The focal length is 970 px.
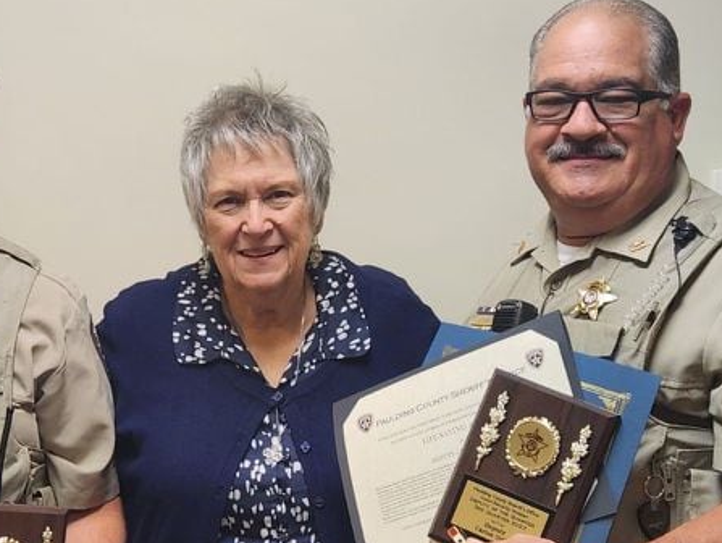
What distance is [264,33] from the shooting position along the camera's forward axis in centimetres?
206

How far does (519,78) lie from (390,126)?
286mm

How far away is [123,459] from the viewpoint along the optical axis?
168cm

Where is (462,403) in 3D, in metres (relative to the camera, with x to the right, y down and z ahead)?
(0.15, 0.20, 1.48)

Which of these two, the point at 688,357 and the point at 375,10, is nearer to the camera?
the point at 688,357

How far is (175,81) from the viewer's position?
6.70 ft

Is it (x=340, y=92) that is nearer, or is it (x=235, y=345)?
(x=235, y=345)

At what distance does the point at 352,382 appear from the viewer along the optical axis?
1682 millimetres

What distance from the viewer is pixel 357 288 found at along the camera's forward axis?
1790mm

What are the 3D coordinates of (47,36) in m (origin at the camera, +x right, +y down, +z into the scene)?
(-0.65, -0.49, 2.01)

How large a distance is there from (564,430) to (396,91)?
93 centimetres

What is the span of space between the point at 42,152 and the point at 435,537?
1.16 metres

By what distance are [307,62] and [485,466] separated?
1.00 m

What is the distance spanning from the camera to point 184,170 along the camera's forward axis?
1728mm

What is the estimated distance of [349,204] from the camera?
209 centimetres

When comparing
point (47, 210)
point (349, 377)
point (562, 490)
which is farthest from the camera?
point (47, 210)

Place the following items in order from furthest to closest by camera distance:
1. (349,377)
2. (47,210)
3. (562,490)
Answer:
(47,210) > (349,377) > (562,490)

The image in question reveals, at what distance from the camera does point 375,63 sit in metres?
2.08

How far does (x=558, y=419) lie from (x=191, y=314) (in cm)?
68

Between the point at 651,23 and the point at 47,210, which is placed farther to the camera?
the point at 47,210

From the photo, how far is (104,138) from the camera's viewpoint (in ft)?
6.65

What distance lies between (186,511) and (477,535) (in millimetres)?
488

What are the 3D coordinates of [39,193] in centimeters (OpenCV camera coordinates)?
(-68, -17, 202)
